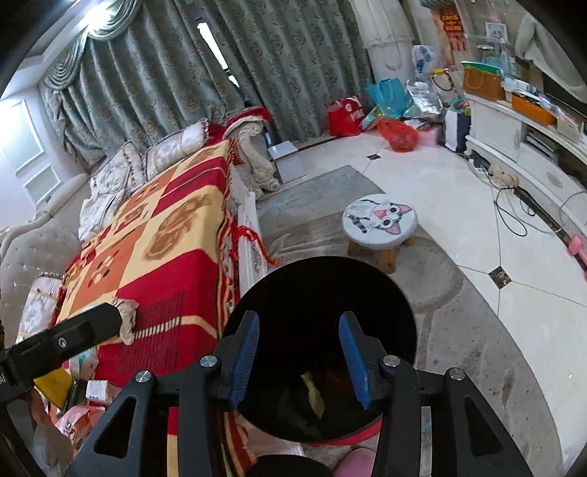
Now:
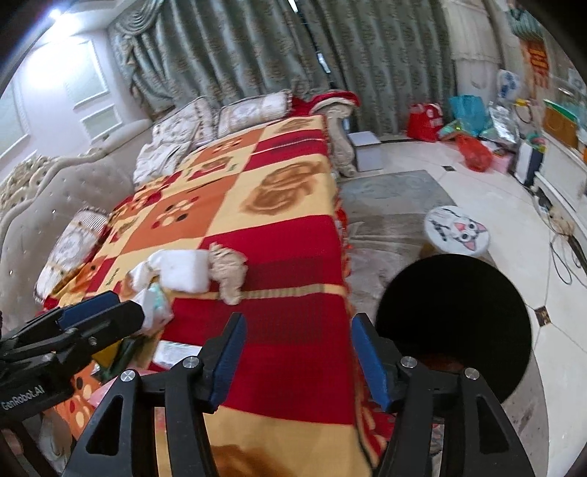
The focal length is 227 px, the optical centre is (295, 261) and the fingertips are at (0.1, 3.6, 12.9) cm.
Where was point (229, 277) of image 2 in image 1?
[123, 322]
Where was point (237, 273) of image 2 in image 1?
[127, 318]
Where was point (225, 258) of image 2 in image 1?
[119, 307]
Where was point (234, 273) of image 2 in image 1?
[125, 319]
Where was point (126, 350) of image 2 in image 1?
[73, 391]
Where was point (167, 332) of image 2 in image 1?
[96, 374]
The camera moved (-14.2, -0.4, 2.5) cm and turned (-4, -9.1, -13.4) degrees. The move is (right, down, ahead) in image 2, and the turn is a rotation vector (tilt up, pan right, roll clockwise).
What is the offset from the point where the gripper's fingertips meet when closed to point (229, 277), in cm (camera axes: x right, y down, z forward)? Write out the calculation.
In image 1: (123, 322)
Lens distortion: too large to triangulate
Estimated depth ≈ 26.6 cm
Right of the camera ≈ -7.9 cm
Down from the camera ≈ 1.9 cm
From the fingertips = (right, down, depth) - fingertips = (-7.9, 1.9, 26.6) - (0.1, 3.6, 12.9) = (-8.0, -1.7, 13.7) cm
Would closing now pinch that exact spot? no
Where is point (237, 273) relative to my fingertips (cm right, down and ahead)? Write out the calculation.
In image 1: (127, 318)
Lens distortion: too large to triangulate
Estimated depth ≈ 26.8 cm
Right of the camera = (x - centre x) × depth / focal length = (237 - 295) × 26.8 / 227 = -6.8 cm
Down from the camera = (y - centre y) × depth / focal length = (273 - 261) × 26.8 / 227 = 1.4 cm
From the fingertips = (right, down, depth) - fingertips = (-6.8, 1.4, 26.8) - (0.1, 3.6, 12.9) = (-6.9, -2.2, 13.9) cm
Would closing now pinch that exact spot? no
